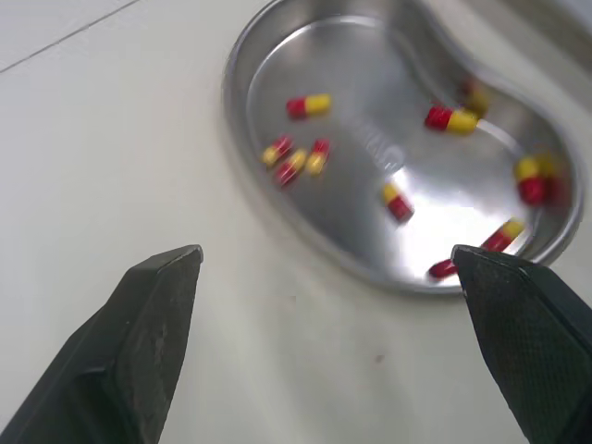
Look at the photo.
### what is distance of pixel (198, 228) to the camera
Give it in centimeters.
Depth: 17.8 centimeters.

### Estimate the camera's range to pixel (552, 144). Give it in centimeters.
It's about 15.7 centimeters away.

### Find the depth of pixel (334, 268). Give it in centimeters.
Its depth is about 16.2 centimeters.

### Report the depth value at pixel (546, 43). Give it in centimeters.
Maybe 19.2 centimeters.

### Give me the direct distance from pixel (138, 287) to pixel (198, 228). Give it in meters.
Best guess: 0.110 meters.

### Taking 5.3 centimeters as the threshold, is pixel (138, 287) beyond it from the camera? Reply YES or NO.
YES

